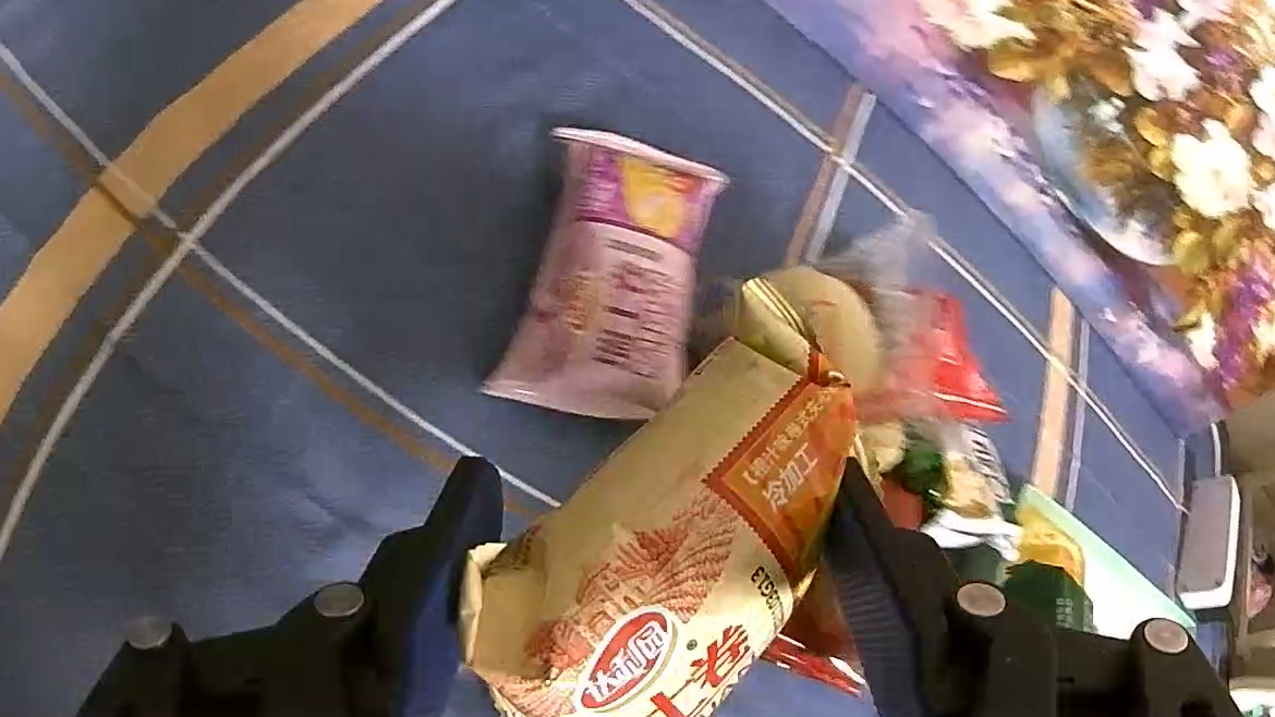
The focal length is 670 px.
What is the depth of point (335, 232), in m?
0.205
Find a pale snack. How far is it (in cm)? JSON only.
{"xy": [621, 616], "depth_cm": 8.0}
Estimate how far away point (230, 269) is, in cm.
18.4
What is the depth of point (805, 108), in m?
0.337
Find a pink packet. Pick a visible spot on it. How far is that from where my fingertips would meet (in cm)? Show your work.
Where the fingertips would meet: pixel (650, 473), depth ≈ 13.1 cm
Pink packet: pixel (597, 344), depth ≈ 20.3 cm
Ahead = object depth - fingertip depth = 20.3 - 13.1 = 7.2 cm
Right of the fingertips ≈ -1.6 cm
Down from the fingertips ≈ -2.1 cm
Distance = √(ahead² + right² + down²) = √(7.2² + (-1.6)² + (-2.1)²) = 7.7 cm
